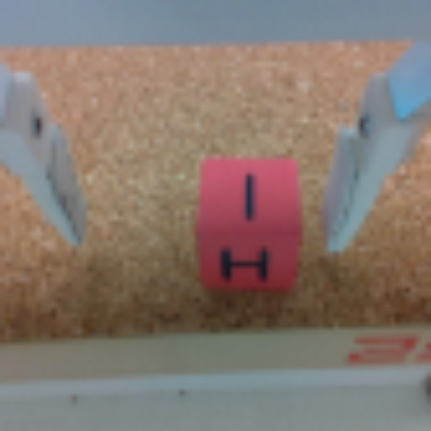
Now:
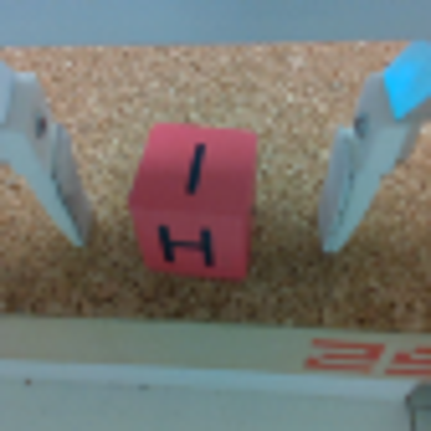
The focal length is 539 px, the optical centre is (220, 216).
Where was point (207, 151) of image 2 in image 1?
[258, 180]
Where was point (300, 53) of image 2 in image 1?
[306, 78]
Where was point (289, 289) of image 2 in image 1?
[334, 295]
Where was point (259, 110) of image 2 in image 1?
[278, 134]
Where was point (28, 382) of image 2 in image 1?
[73, 400]
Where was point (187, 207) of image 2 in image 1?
[248, 232]
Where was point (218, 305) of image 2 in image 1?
[272, 314]
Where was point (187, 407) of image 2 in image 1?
[226, 410]
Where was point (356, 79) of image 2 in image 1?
[360, 99]
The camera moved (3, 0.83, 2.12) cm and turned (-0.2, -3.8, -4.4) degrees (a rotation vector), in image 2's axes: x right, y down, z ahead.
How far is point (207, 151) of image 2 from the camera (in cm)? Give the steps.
Match in image 1: (258, 180)
Lens distortion: small
Corrected for the turn = (258, 180) rotated by (0.2, 3.8, 4.4) degrees = (297, 182)
Shift in x = 297 - 207 = 90 px
Pixels from centre = 297 - 220 = 77 px
Depth = (focal length * move right - pixels from centre * move ahead) / shift = (539 * 3 - 77 * 2.12) / 90 = (1617 - 163.24) / 90 = 1453.76 / 90 = 16.2 cm
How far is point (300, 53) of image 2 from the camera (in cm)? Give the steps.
Match in image 1: (306, 78)
Lens distortion: small
Corrected for the turn = (306, 78) rotated by (0.2, 3.8, 4.4) degrees = (354, 83)
Shift in x = 354 - 300 = 54 px
Pixels from centre = 354 - 220 = 134 px
Depth = (focal length * move right - pixels from centre * move ahead) / shift = (539 * 3 - 134 * 2.12) / 54 = (1617 - 284.08) / 54 = 1332.92 / 54 = 24.7 cm
